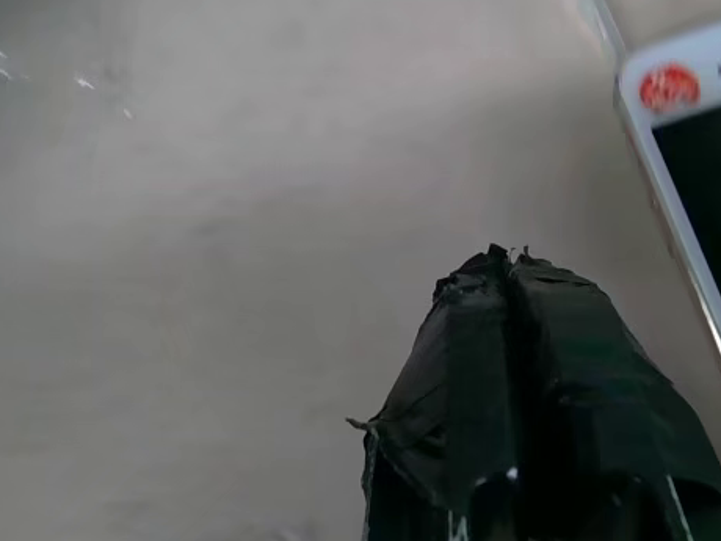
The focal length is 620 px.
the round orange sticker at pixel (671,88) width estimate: 1.2 centimetres
